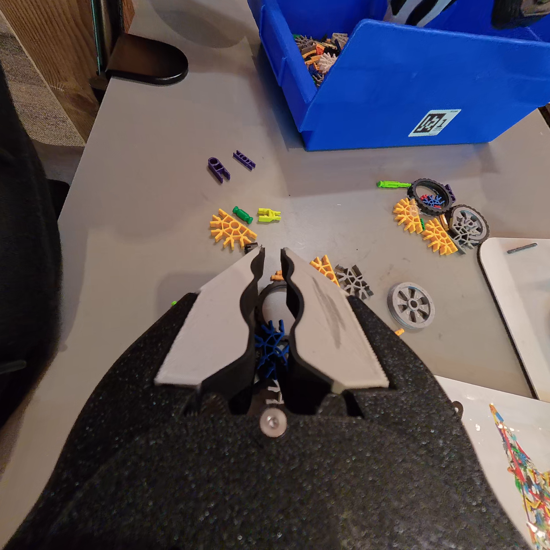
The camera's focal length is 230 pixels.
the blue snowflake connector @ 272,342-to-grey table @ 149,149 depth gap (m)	0.045
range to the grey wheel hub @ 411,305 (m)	0.195
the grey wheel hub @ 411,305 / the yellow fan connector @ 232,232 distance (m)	0.161
